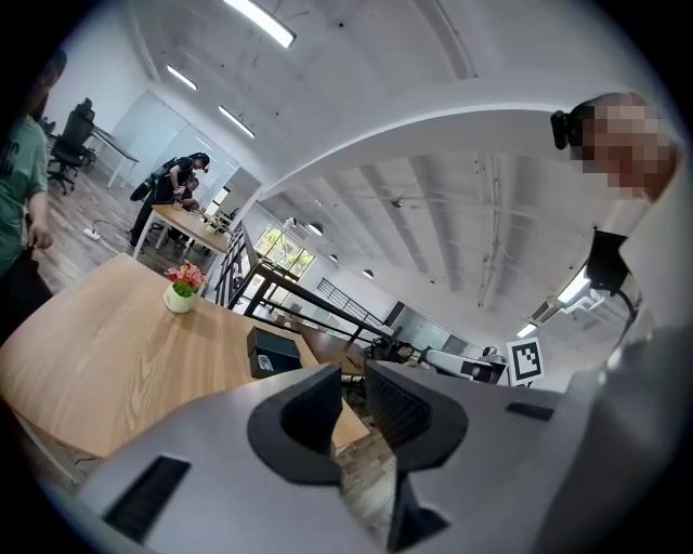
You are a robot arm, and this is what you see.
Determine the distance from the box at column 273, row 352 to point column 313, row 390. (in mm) 732
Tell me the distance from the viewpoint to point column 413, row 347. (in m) 2.672
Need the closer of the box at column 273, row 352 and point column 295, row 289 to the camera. box at column 273, row 352
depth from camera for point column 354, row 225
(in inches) 223.6
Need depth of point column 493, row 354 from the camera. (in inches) 8.4
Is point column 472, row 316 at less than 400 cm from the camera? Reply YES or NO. NO
